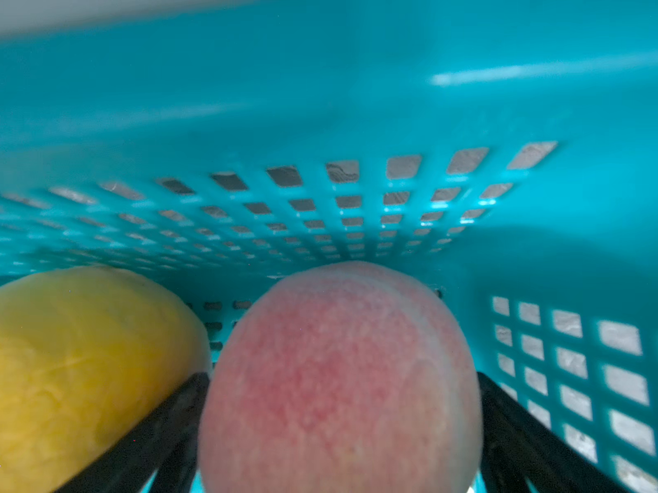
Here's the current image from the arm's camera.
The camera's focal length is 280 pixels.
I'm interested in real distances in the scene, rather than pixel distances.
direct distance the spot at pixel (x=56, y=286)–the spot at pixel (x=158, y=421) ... 47 millimetres
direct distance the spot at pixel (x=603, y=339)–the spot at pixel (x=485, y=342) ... 50 millimetres
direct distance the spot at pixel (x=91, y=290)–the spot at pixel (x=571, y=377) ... 146 millimetres
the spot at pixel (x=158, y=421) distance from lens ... 77 millimetres
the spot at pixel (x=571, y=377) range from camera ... 81 millimetres
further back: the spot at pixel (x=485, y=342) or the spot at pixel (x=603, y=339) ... The spot at pixel (x=485, y=342)
